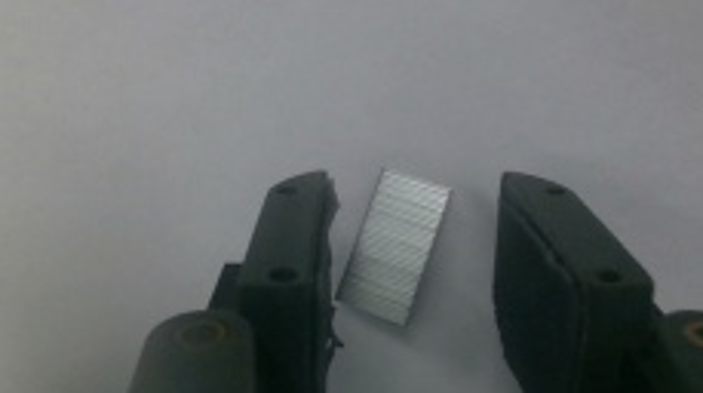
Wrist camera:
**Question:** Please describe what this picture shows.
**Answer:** Two dark gripper fingers are on either side of a small, shiny, ridged rectangular piece lying on a plain pale surface.

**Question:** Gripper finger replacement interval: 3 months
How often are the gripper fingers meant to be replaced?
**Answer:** Every 3 months

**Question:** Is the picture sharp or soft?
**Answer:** Soft and slightly blurry

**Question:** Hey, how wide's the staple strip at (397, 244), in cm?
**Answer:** 1.3 cm

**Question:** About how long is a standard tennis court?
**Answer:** A standard tennis court is about 23.8 metres long.

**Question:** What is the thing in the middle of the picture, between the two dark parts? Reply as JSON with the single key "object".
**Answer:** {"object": "small silver ridged rectangular piece"}

